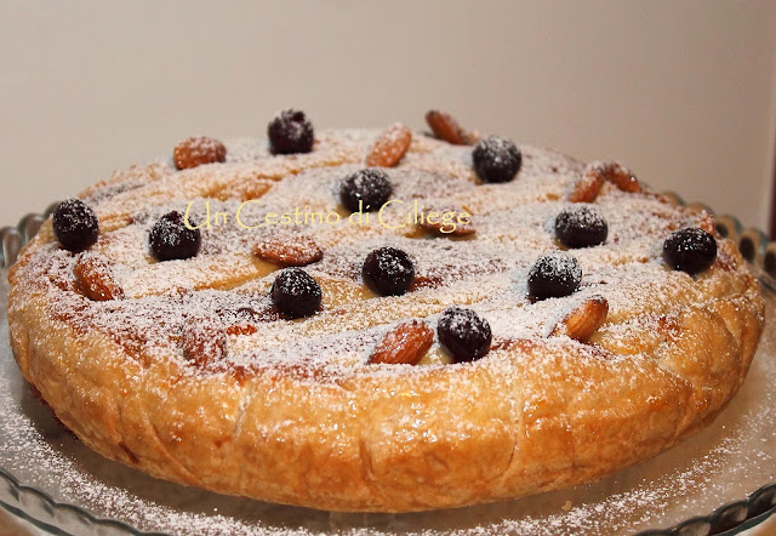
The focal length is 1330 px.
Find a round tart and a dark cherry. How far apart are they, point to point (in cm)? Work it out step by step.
Round tart: at (378, 317), depth ≈ 42.2 cm
Dark cherry: at (75, 224), depth ≈ 46.1 cm
Offset in the image plane ≈ 10.9 cm
Depth offset = 46.1 - 42.2 = 3.9 cm
Total distance = √(offset in the image plane² + depth offset²) = √(10.9² + 3.9²) = 11.6 cm
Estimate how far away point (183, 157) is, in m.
0.532
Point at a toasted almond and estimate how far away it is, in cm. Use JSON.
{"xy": [289, 250], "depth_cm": 45.6}
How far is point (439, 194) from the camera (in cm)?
51.6
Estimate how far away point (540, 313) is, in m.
0.421
